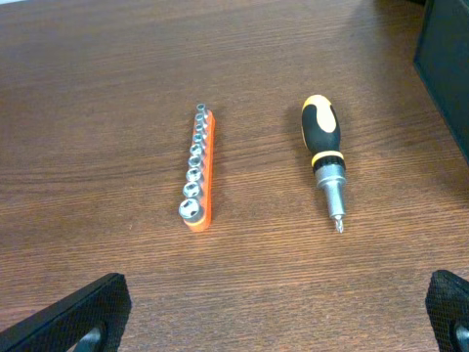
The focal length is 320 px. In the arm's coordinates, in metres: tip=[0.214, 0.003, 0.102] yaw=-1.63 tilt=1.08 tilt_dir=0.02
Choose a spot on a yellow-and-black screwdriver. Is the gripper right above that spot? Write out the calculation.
Yellow-and-black screwdriver: at (319, 121)
Going straight down, the gripper lands at: (302, 344)
Offset right in the picture ≈ 0.021 m
Offset up in the picture ≈ 0.152 m
Picture right, in the arm's axes = (cos(yaw), sin(yaw)) = (cos(-1.63), sin(-1.63)) = (-0.059, -0.998)
Picture up, in the arm's axes = (-sin(yaw), cos(yaw)) = (0.998, -0.059)
Move = offset right × picture right + offset up × picture up = 0.021 × (-0.059, -0.998) + 0.152 × (0.998, -0.059) = (0.150, -0.030) m
New position = tip + move = (0.214, 0.003) + (0.150, -0.030) = (0.364, -0.027) m
Length of the move = √(0.150² + (-0.030)²) = 0.153 m
Lined up (within 0.02 m)? 0.153 ≥ 0.02, so no
